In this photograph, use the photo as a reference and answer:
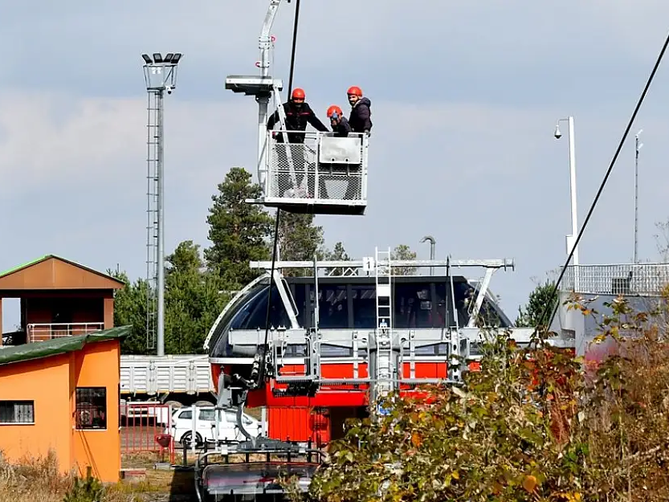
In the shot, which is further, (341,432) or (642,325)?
(341,432)

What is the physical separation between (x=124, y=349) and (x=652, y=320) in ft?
186

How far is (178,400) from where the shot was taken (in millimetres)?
53300

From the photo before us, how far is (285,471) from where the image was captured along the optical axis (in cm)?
1607

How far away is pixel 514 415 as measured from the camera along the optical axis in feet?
35.2

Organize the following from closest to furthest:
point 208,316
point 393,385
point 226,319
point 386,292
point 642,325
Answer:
point 642,325, point 393,385, point 386,292, point 226,319, point 208,316

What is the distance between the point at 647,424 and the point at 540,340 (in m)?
1.78

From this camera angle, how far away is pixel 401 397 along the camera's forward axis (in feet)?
39.9

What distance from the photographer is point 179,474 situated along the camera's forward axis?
26.5m

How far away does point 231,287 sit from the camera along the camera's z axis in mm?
77674

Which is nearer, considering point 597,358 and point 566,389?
point 566,389

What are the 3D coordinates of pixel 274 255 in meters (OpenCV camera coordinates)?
(-0.78, 0.06, 17.04)

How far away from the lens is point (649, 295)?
18.2m

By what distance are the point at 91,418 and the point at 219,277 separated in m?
53.4

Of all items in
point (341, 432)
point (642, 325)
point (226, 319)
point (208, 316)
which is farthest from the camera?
point (208, 316)

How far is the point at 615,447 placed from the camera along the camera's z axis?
10.6 meters

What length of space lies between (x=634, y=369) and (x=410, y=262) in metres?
12.9

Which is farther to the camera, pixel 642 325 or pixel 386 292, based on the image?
pixel 386 292

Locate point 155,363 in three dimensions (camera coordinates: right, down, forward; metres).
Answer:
(-6.78, 4.25, 49.68)

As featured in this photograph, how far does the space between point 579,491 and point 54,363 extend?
16542 millimetres

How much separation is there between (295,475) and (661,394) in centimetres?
587

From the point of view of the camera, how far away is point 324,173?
17095mm

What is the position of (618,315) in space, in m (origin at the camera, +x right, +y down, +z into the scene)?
(2.75, 0.62, 12.69)
